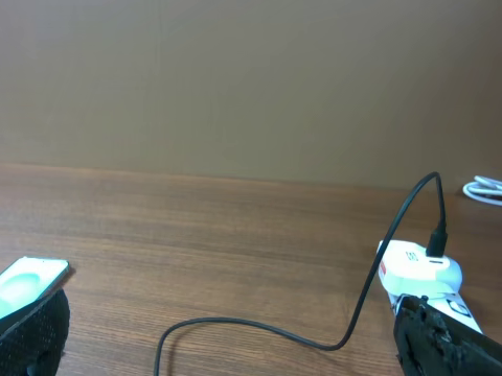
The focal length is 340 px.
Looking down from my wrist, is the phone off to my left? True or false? true
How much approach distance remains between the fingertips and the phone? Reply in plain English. 22.9 centimetres from the fingertips.
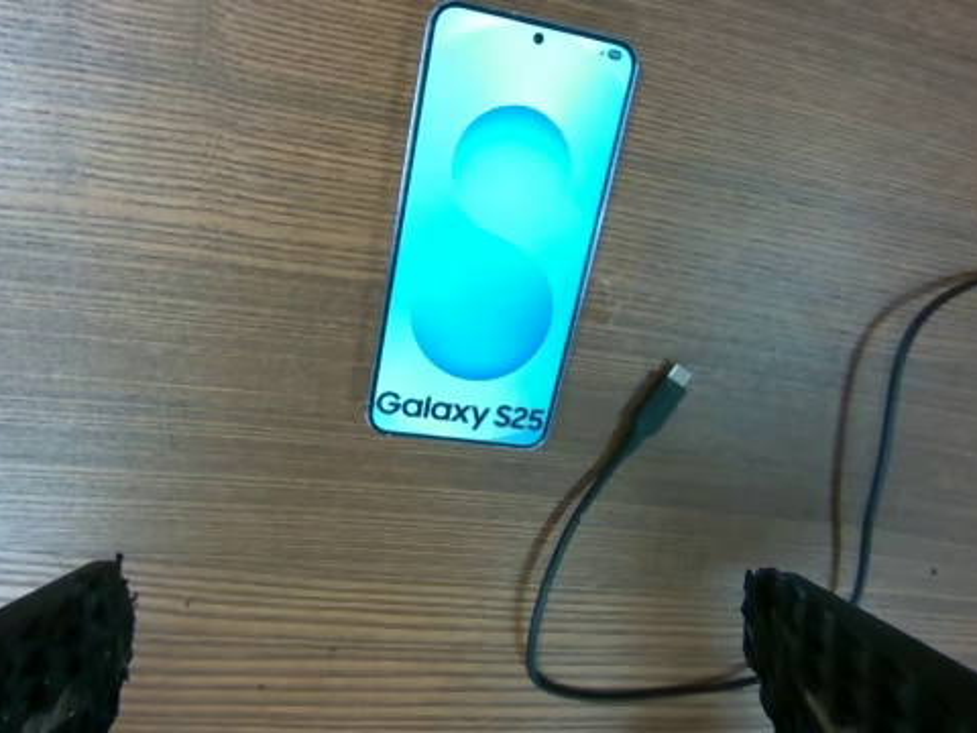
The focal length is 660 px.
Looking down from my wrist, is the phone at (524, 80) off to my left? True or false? false
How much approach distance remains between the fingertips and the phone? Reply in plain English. 16.0 centimetres from the fingertips.
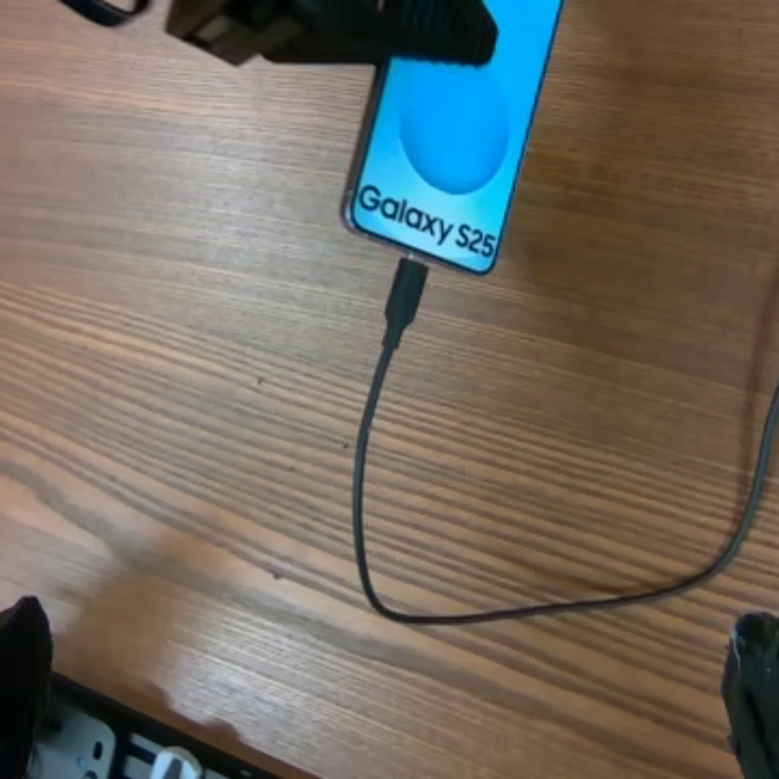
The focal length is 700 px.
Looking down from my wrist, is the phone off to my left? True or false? false
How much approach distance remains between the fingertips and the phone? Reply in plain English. 21.3 centimetres from the fingertips.
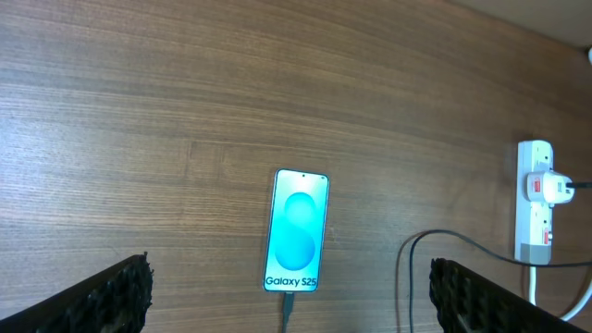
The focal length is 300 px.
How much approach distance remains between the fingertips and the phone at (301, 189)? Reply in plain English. 25.1 centimetres from the fingertips.
